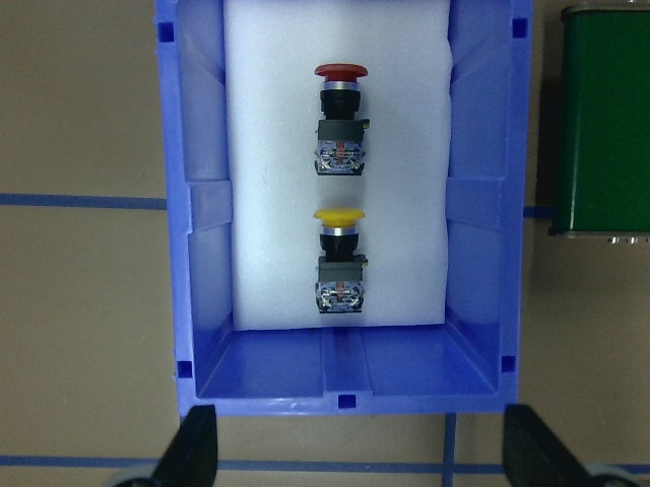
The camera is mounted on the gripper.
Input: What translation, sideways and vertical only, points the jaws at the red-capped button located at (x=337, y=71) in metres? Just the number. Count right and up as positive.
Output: [-0.007, 0.159]
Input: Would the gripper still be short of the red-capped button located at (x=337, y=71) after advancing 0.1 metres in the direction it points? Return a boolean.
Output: true
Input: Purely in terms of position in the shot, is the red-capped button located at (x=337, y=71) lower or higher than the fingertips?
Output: higher
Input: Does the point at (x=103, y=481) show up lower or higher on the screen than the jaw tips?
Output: lower
